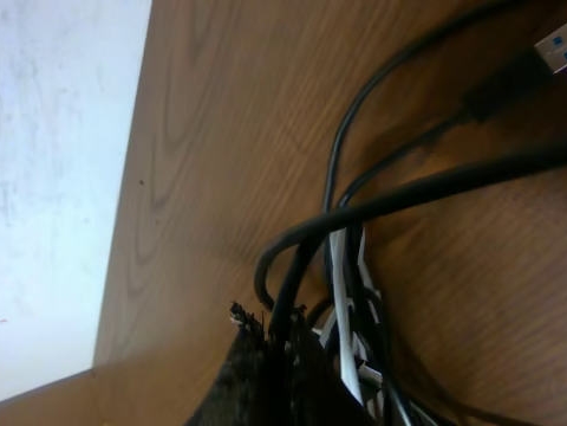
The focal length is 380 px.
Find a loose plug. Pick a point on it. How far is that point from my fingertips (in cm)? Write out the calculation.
Where the fingertips would meet: at (264, 352), depth ≈ 9.5 cm
Loose plug: at (562, 47), depth ≈ 13.2 cm
Forward = object depth − fingertip depth = 13.2 − 9.5 = 3.7 cm
Right of the fingertips ≈ 10.4 cm
Down from the fingertips ≈ -9.1 cm
Distance = √(forward² + right² + down²) = √(3.7² + 10.4² + (-9.1)²) = 14.3 cm
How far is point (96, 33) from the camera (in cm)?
37.7
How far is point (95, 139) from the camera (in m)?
0.467
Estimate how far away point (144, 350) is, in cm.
56.5
